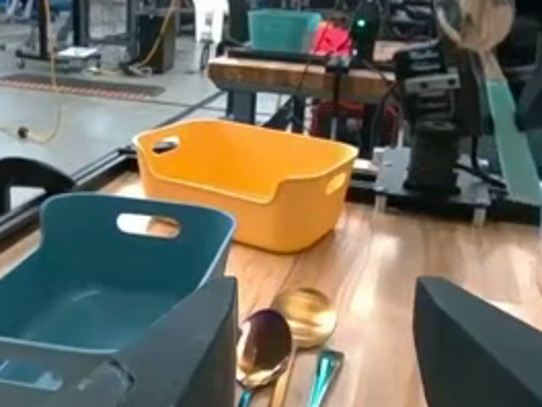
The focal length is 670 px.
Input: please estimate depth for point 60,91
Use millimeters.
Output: 5056 mm
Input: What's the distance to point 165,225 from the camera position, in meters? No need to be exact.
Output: 0.52 m
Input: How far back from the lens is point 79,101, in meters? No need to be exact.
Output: 4.84 m
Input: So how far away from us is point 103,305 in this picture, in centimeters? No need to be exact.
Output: 49 cm
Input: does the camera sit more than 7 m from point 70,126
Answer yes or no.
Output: no
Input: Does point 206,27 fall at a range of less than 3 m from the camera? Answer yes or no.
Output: no
